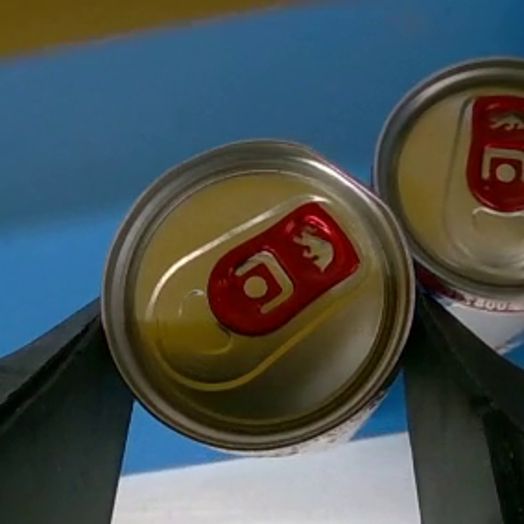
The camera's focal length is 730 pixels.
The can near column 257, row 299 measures 5 centimetres across.
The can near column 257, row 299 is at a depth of 12 centimetres.
